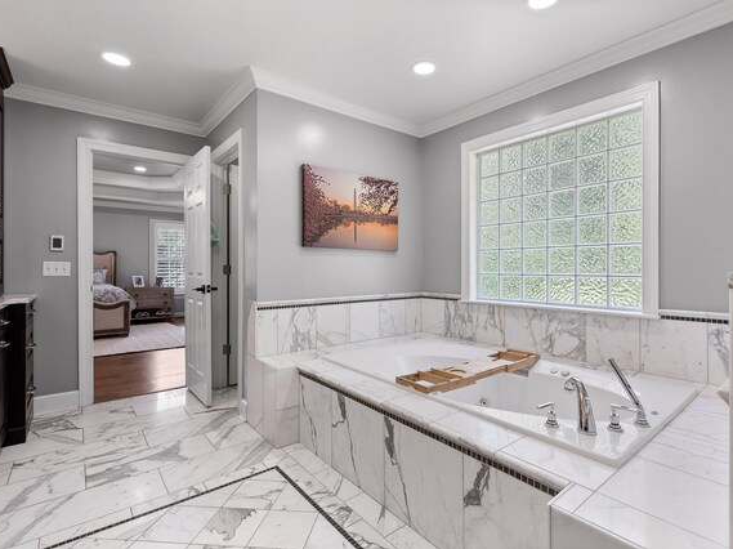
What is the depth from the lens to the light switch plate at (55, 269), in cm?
296.9
